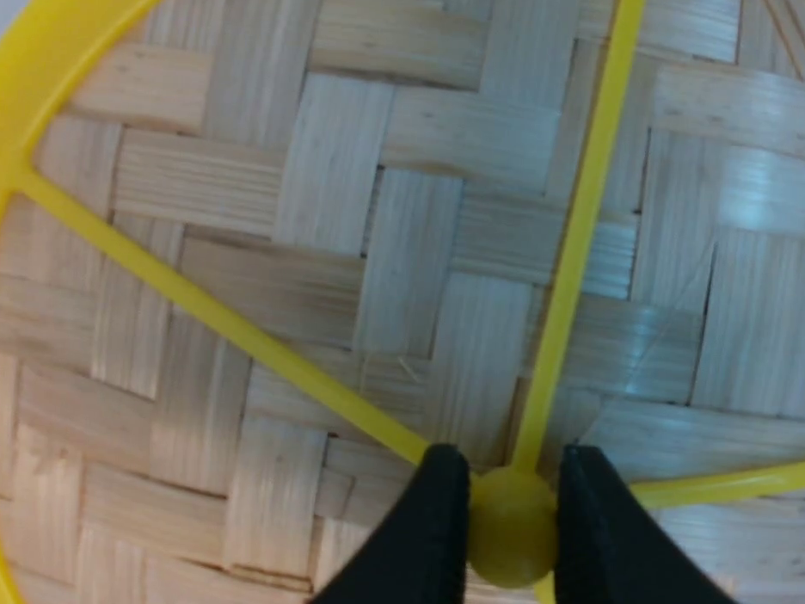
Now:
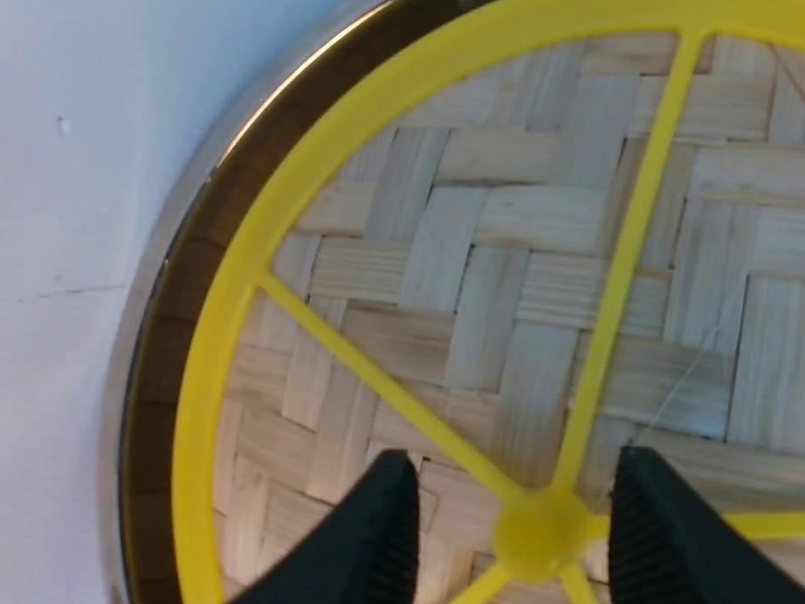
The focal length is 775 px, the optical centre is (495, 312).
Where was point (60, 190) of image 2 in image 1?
hidden
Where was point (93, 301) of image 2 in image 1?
hidden
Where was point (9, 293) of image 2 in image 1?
hidden
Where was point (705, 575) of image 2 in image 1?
on the gripper
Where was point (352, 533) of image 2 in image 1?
on the gripper
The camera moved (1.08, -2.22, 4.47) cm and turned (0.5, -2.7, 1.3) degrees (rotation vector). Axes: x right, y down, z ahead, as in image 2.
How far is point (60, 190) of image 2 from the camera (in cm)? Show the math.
In image 1: hidden, so can't triangulate
Depth by eye ≈ 18.9 cm
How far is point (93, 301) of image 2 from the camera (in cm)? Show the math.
In image 1: hidden, so can't triangulate
Depth by eye ≈ 20.7 cm
